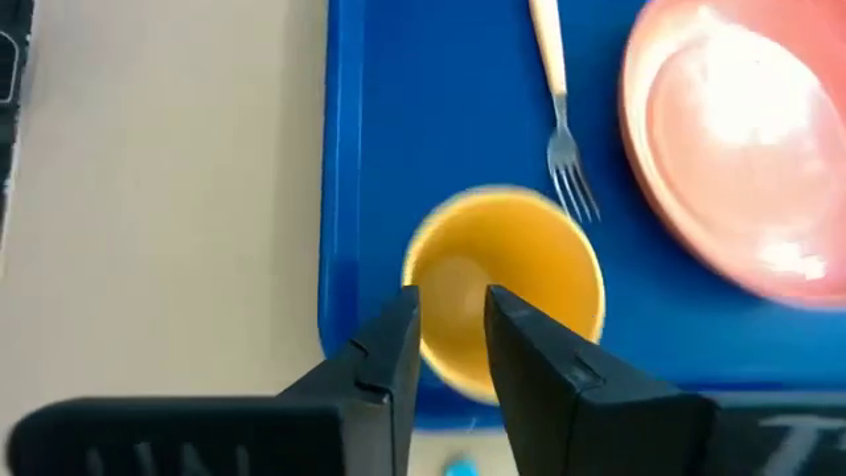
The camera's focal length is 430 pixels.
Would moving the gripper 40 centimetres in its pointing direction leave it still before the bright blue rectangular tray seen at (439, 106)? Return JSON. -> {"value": false}
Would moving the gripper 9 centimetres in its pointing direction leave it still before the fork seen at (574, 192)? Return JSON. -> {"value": true}
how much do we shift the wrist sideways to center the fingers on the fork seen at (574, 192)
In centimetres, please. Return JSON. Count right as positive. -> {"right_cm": 9.6}
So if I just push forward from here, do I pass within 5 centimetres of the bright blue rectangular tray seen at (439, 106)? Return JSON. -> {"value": true}
